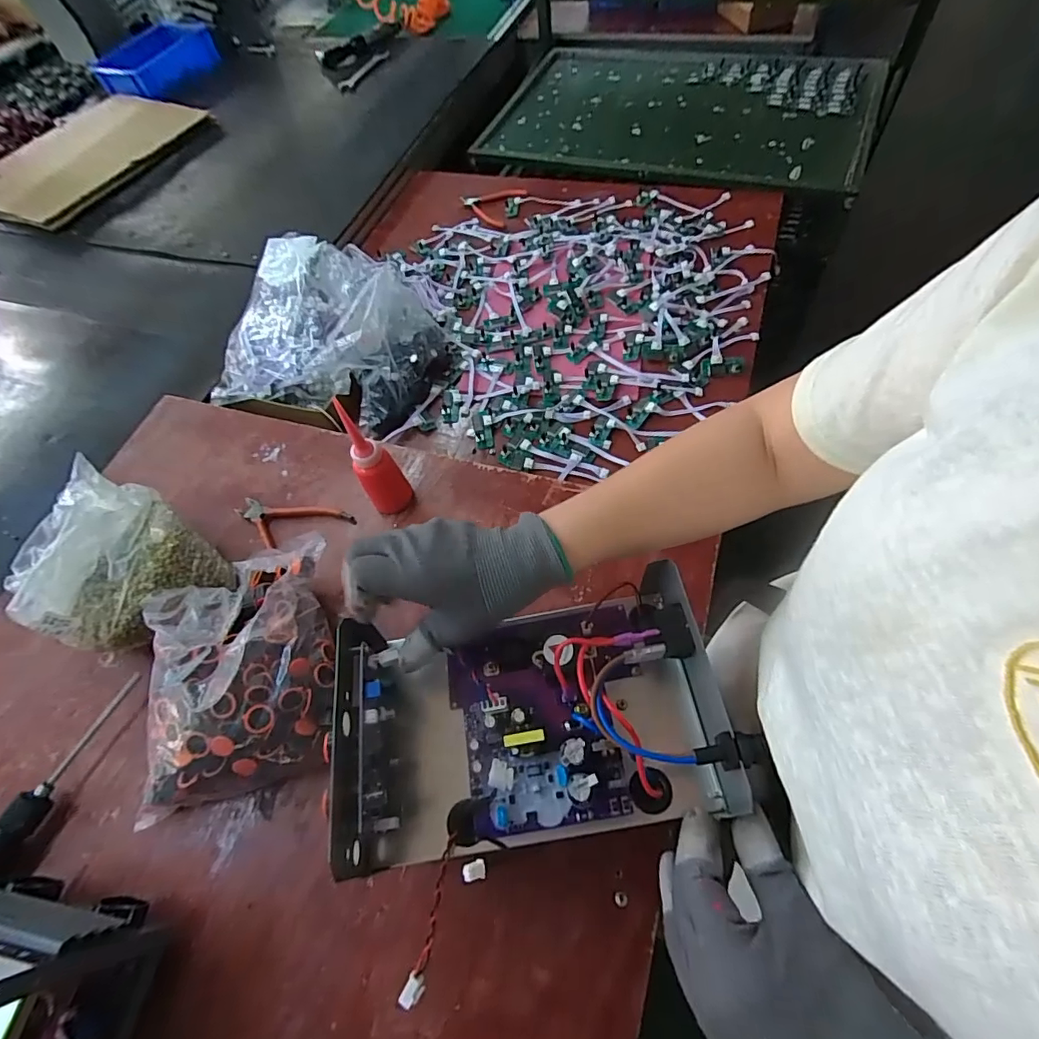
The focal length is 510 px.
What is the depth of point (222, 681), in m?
0.457
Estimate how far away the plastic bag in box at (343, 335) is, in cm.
80.7
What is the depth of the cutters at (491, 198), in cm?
105.7
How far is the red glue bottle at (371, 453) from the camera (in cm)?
55.7
